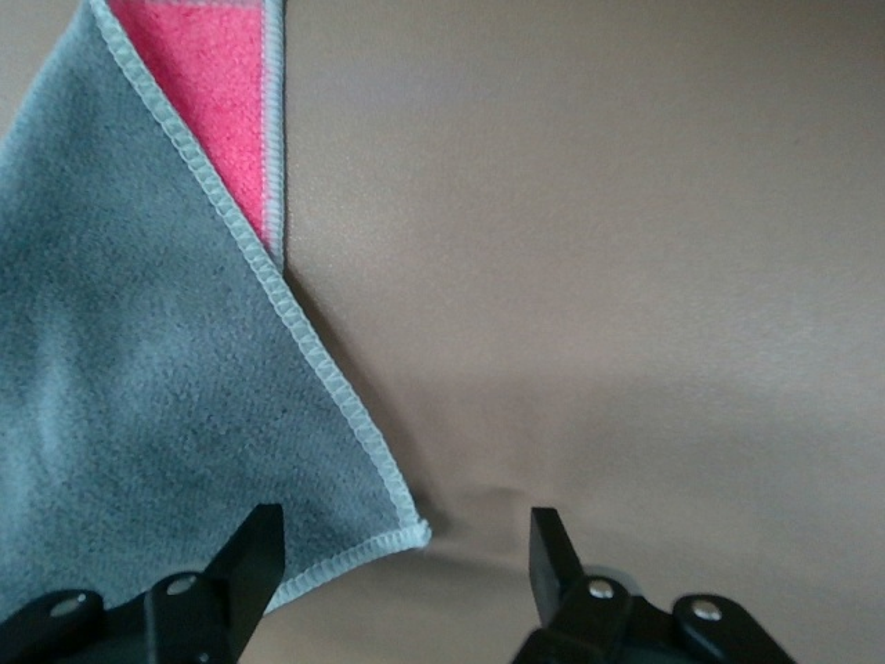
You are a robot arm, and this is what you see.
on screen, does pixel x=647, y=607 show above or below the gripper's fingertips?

Below

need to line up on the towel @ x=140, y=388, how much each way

Left by 7.7cm, then up by 4.5cm

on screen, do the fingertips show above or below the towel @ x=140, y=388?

Below

